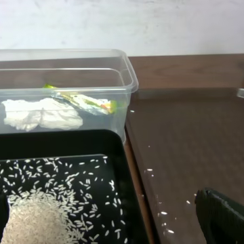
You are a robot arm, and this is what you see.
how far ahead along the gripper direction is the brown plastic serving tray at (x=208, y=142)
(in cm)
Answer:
23.0 centimeters
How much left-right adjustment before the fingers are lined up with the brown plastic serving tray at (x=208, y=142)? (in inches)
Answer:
6.7 inches to the right
